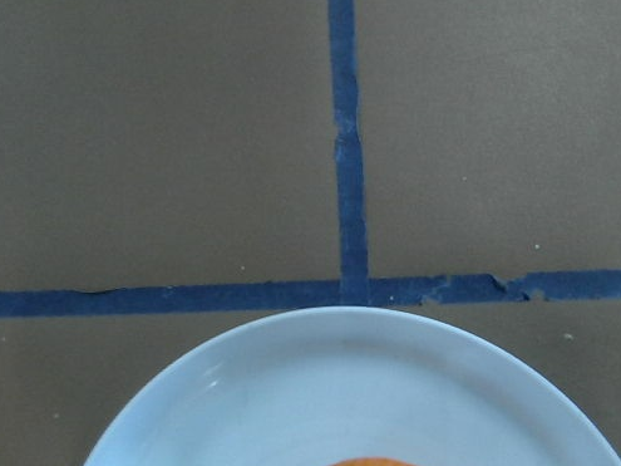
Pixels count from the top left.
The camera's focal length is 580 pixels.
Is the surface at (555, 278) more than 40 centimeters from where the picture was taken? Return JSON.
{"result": false}

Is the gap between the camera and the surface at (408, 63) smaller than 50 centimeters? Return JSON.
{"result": true}

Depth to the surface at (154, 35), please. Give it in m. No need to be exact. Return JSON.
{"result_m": 0.23}

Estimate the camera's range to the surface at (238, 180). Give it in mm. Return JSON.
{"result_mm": 217}

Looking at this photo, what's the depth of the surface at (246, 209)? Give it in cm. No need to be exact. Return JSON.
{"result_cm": 21}

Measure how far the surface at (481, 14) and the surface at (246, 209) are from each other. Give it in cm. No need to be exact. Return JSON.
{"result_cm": 11}

